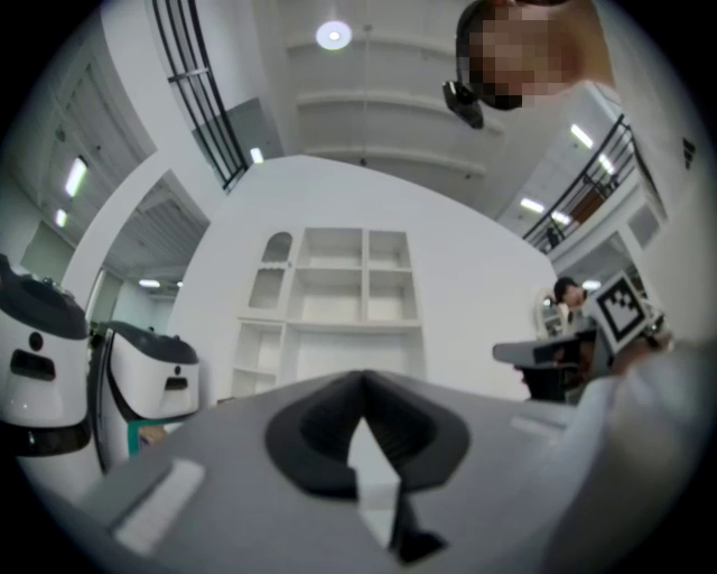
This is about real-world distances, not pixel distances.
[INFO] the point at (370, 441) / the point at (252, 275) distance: 1010 mm
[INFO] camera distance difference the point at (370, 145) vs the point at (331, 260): 2626 mm
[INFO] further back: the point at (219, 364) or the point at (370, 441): the point at (219, 364)
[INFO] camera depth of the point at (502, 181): 3893 mm
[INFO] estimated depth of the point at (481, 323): 1042 mm
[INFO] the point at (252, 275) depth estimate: 881 mm
